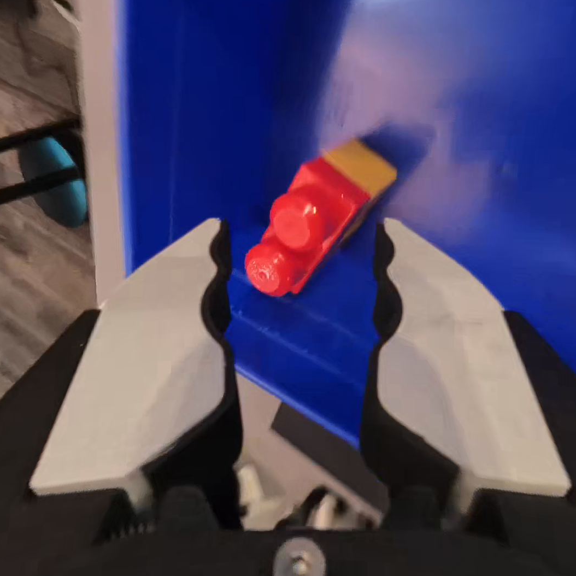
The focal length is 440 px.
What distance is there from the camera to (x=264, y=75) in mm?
226

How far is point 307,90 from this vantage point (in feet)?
0.761

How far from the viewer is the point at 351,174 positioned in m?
0.202

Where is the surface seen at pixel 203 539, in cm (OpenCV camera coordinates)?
(-1.0, 2.9, 5.4)

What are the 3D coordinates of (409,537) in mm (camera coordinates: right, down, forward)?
(14, 29, 53)

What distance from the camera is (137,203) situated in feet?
0.659

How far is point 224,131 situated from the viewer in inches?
8.84

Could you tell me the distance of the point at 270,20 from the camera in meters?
0.207

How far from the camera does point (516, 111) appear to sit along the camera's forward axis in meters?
0.187

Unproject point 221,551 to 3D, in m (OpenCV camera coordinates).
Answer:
(-0.007, 0.030, 0.053)

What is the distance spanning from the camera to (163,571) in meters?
0.051

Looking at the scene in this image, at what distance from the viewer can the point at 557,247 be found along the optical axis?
208 mm
